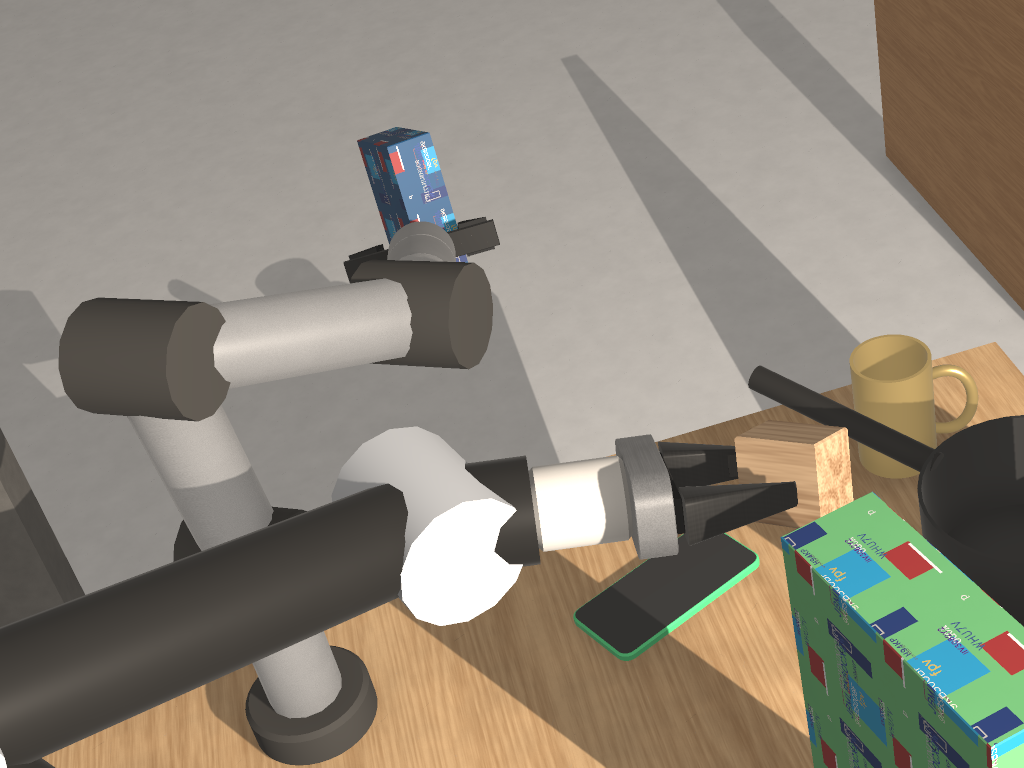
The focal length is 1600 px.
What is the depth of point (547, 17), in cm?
405.0
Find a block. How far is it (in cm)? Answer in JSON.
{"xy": [800, 464], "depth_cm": 102.8}
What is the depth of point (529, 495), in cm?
102.5
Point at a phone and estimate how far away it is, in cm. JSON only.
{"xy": [664, 594], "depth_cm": 132.7}
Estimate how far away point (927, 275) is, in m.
2.84
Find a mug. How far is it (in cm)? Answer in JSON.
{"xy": [902, 396], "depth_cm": 133.8}
